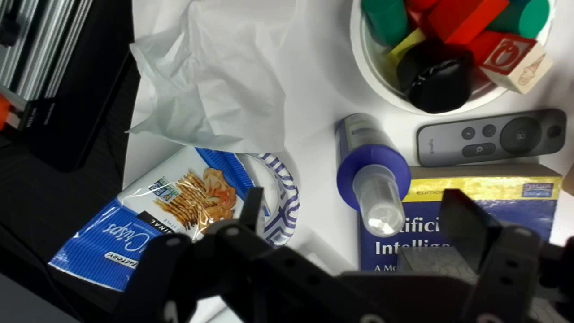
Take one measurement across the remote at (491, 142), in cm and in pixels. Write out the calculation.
True size: about 4.6 cm
Opposite edges: (489, 117), (494, 161)
Size in pixels = sqrt((494 - 489)^2 + (161 - 117)^2) = 44 px
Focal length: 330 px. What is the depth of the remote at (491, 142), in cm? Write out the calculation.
Distance = focal length * true size / size in pixels = 330 * 4.6 / 44 = 34.5 cm
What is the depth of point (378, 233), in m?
0.182
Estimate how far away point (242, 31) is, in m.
0.328
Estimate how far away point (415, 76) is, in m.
0.252
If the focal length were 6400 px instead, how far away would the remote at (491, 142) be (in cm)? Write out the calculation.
Distance = focal length * true size / size in pixels = 6400 * 4.6 / 44 = 669.1 cm
